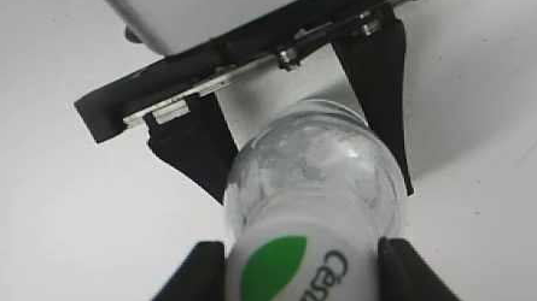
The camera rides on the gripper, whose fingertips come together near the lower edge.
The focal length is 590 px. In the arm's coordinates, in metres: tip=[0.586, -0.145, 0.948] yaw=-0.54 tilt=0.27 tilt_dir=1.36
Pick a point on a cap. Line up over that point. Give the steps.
Cap: at (301, 297)
Where the gripper would land: (303, 289)
Error right in the picture ≈ 0.001 m
Error up in the picture ≈ 0.004 m
Picture right, in the arm's axes = (cos(yaw), sin(yaw)) = (cos(-0.54), sin(-0.54)) = (0.858, -0.514)
Picture up, in the arm's axes = (-sin(yaw), cos(yaw)) = (0.514, 0.858)
Move = error right · picture right + error up · picture up = 0.001 · (0.858, -0.514) + 0.004 · (0.514, 0.858) = (0.003, 0.003) m
New position = tip + move = (0.586, -0.145) + (0.003, 0.003) = (0.589, -0.142) m
Length of the move = √(0.003² + 0.003²) = 0.004 m
Already lined up (within 0.02 m)? 0.004 < 0.02, so yes
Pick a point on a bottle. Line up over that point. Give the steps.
Bottle: at (313, 170)
Where the gripper would land: (303, 289)
Error right in the picture ≈ 0.000 m
Error up in the picture ≈ 0.019 m
Picture right, in the arm's axes = (cos(yaw), sin(yaw)) = (cos(-0.54), sin(-0.54)) = (0.858, -0.514)
Picture up, in the arm's axes = (-sin(yaw), cos(yaw)) = (0.514, 0.858)
Move = error right · picture right + error up · picture up = 0.000 · (0.858, -0.514) + 0.019 · (0.514, 0.858) = (0.010, 0.016) m
New position = tip + move = (0.586, -0.145) + (0.010, 0.016) = (0.596, -0.129) m
Length of the move = √(0.010² + 0.016²) = 0.019 m
Already lined up (within 0.02 m)? 0.019 < 0.02, so yes
